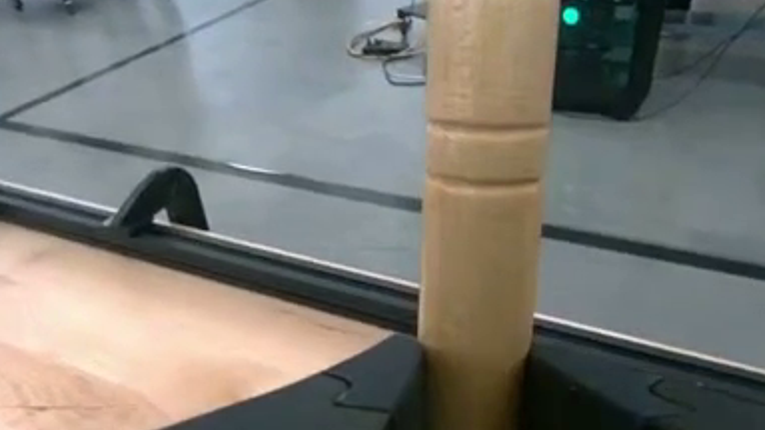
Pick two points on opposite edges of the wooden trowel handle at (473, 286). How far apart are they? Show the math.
Real size ~ 1.6 cm
Edge pixels: (420, 285), (536, 289)
Size in the image = sqrt((536 - 420)**2 + (289 - 285)**2) = 116 px
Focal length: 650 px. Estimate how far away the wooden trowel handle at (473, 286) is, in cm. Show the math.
Distance from the camera = focal length * real size / size in the image = 650 * 1.6 / 116 = 9.0 cm
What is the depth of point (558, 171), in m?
2.254
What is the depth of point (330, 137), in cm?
255.4
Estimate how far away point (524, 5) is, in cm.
7.9
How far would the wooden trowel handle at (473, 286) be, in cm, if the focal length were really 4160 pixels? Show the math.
Distance from the camera = focal length * real size / size in the image = 4160 * 1.6 / 116 = 57.4 cm
